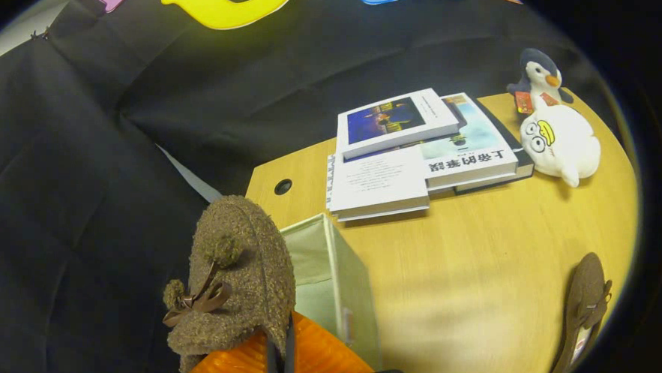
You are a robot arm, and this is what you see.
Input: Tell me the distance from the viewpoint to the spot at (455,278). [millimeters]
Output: 308
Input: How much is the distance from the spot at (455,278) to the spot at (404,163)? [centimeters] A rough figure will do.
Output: 23
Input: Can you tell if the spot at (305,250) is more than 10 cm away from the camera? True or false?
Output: True
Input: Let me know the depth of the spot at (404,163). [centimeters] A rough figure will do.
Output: 41
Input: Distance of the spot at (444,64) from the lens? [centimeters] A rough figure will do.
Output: 55
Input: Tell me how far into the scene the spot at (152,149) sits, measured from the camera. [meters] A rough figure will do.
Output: 0.76
